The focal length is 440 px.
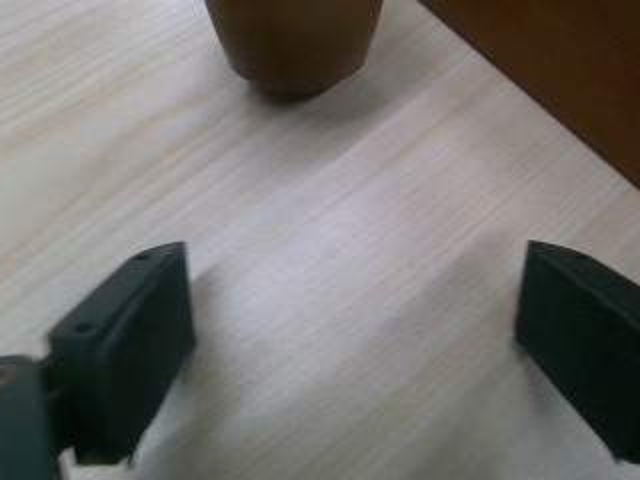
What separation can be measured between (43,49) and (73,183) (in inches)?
2.00

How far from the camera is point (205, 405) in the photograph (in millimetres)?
99

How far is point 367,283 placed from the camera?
0.110 m

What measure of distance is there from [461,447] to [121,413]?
7.3 centimetres

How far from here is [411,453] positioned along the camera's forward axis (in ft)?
0.318

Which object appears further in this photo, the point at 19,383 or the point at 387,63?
the point at 387,63

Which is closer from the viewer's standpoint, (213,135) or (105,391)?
(105,391)

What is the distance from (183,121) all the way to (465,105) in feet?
0.274

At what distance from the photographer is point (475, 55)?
136mm

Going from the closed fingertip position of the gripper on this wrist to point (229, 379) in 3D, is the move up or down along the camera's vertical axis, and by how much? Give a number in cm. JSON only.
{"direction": "down", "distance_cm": 2.5}

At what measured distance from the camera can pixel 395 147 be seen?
12.4cm

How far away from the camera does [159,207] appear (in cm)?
11.6

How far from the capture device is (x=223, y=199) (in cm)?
11.7

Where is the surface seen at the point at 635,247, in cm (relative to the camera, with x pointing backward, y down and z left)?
(-11.5, 0.2, -8.3)

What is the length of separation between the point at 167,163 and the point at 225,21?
0.136 ft

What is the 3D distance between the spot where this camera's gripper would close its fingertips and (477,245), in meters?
0.034

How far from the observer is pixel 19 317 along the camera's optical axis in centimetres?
10.5

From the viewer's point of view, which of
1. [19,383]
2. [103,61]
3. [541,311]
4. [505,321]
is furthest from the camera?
[103,61]

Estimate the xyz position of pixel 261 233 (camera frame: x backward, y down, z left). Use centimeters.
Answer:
(-11.4, -0.2, 1.6)

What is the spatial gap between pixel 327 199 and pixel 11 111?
9.7cm

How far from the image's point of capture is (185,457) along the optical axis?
95mm

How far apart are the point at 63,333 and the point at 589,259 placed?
0.087 meters

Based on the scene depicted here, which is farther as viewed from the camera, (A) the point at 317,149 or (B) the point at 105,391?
(A) the point at 317,149

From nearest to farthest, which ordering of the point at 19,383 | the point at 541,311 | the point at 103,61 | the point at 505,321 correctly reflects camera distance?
the point at 19,383, the point at 541,311, the point at 505,321, the point at 103,61

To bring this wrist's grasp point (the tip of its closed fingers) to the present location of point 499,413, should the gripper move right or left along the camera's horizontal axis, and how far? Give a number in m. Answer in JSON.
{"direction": "right", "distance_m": 0.034}

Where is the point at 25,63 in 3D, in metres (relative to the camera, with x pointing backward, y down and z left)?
(-0.132, -0.055, 0.091)

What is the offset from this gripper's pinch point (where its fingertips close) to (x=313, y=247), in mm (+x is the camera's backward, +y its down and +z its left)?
(0, -6, 9)
